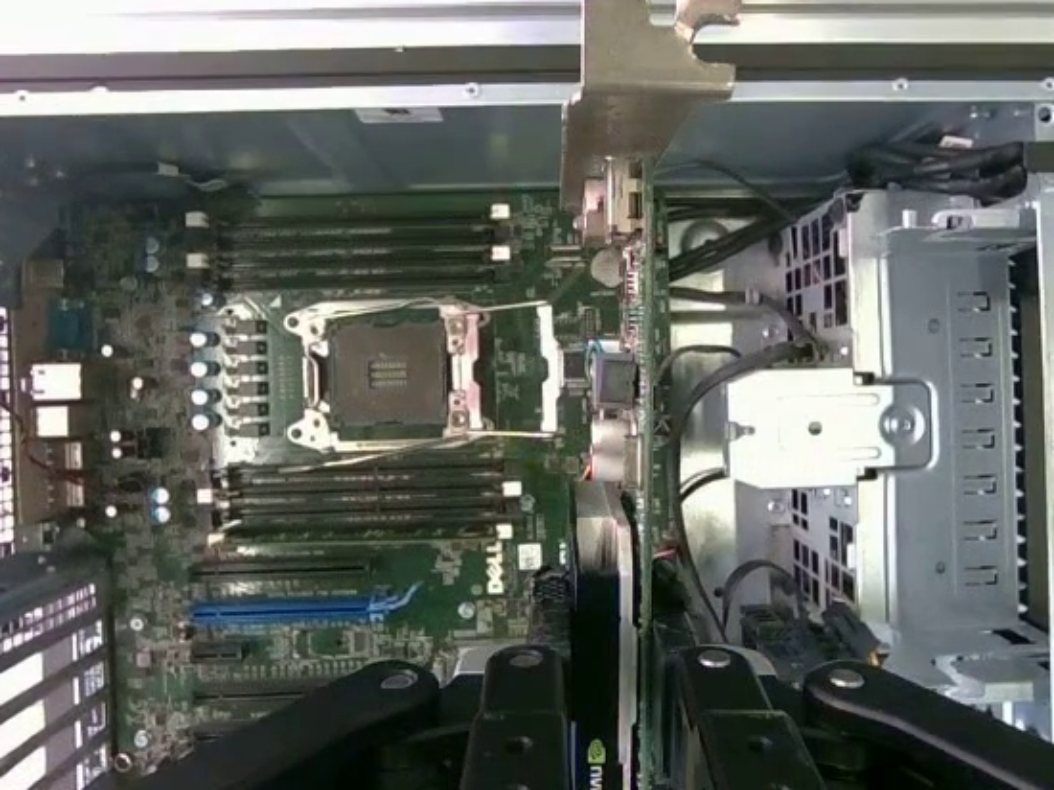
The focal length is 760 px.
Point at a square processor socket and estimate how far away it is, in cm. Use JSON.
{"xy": [388, 367], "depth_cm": 37.9}
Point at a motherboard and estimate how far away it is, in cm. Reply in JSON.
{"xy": [336, 405], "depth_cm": 37.8}
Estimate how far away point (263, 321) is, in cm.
37.7
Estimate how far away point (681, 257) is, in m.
0.40
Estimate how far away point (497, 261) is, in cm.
37.7
